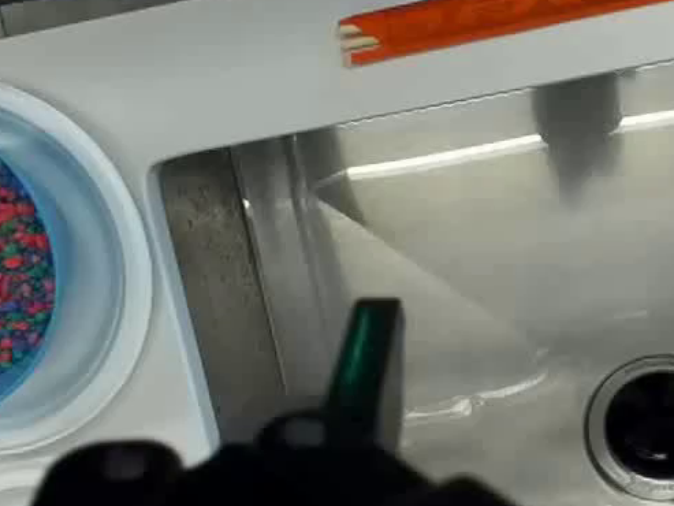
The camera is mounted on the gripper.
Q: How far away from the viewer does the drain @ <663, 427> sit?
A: Depth: 0.743 metres.
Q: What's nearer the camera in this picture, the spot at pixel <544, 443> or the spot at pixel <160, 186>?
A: It looks like the spot at pixel <160, 186> is nearer.
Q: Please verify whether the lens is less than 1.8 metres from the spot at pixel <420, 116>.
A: Yes.
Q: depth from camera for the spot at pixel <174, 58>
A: Somewhere near 0.592 metres.
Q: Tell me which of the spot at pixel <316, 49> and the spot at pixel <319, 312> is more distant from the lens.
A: the spot at pixel <319, 312>
